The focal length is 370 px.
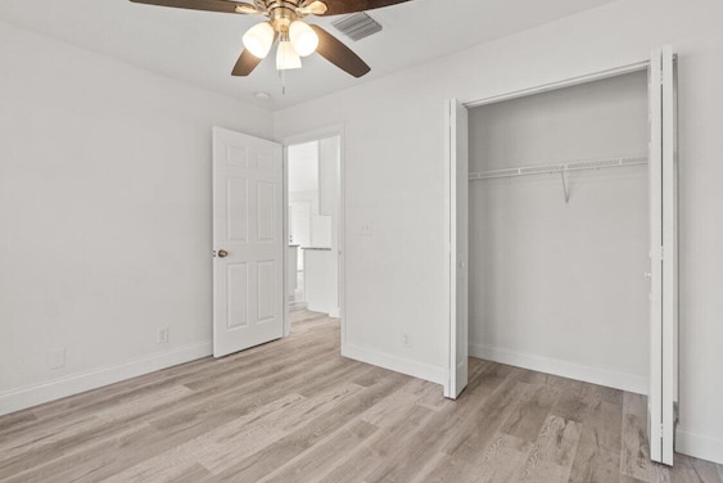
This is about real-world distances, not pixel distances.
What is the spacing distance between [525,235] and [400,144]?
1.38 metres

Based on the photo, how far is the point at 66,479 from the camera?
175cm

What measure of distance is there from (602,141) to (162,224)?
3.73 m

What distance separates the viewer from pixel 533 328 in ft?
11.0

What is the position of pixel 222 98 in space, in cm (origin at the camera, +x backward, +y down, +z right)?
(-373, -145, -141)

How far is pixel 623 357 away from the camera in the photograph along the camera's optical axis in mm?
2948

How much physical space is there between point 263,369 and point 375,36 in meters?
2.83

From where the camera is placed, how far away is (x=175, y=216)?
11.0 feet

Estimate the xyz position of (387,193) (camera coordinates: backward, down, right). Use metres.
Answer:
(-3.38, -0.43, 0.22)

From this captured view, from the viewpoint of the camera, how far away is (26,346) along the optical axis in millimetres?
2479

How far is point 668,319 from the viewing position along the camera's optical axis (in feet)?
6.49

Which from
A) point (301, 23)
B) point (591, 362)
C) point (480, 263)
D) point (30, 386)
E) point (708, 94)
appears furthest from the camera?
point (480, 263)

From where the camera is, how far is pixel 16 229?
8.00 ft

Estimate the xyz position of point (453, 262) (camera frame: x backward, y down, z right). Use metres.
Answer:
(-2.70, 0.15, 0.66)

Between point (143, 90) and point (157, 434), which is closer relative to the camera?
point (157, 434)

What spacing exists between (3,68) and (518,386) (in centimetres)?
432

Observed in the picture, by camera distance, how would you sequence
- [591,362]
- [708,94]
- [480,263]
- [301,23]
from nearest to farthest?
1. [301,23]
2. [708,94]
3. [591,362]
4. [480,263]

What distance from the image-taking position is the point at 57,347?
262cm

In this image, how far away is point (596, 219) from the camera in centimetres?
306

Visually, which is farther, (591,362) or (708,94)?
(591,362)

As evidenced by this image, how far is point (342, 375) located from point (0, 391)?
2384 millimetres

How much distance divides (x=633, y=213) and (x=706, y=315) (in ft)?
3.38
